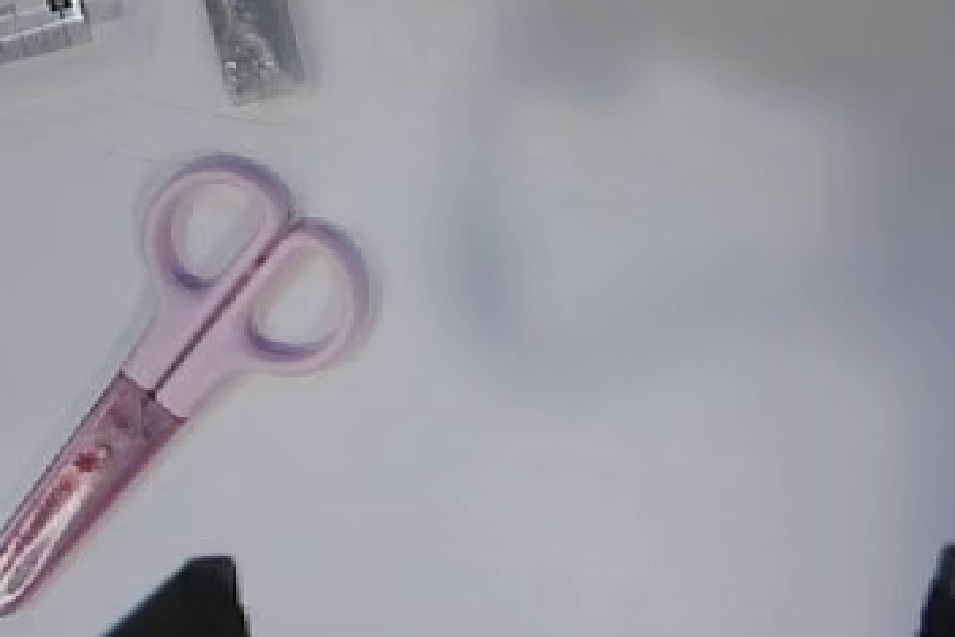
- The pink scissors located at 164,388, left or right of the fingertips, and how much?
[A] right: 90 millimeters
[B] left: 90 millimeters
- [B] left: 90 millimeters
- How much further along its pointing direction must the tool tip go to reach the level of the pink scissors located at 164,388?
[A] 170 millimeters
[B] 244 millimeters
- [A] 170 millimeters
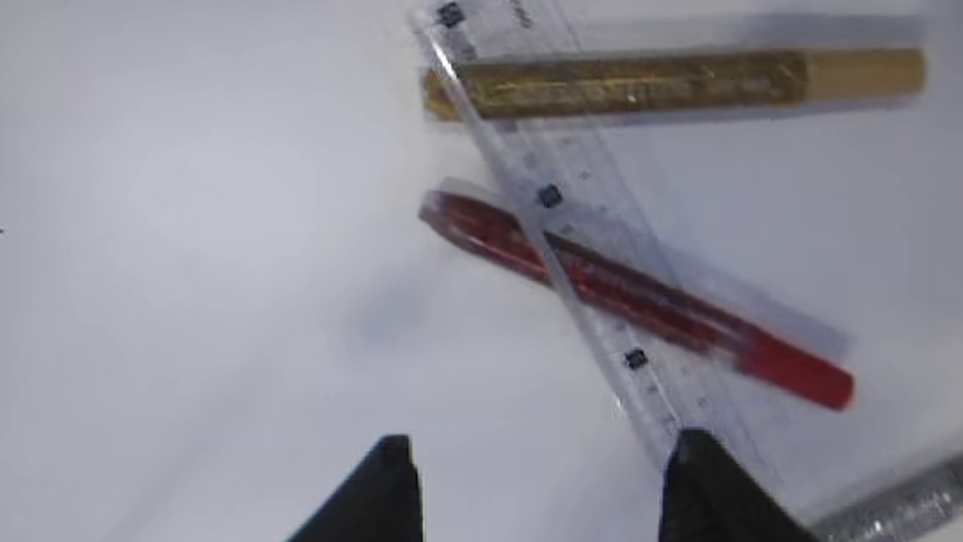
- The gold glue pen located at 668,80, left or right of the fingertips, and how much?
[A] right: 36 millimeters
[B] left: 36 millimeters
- [A] right: 36 millimeters
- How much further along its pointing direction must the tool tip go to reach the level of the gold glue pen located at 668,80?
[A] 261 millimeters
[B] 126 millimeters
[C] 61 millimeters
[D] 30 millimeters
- [B] 126 millimeters
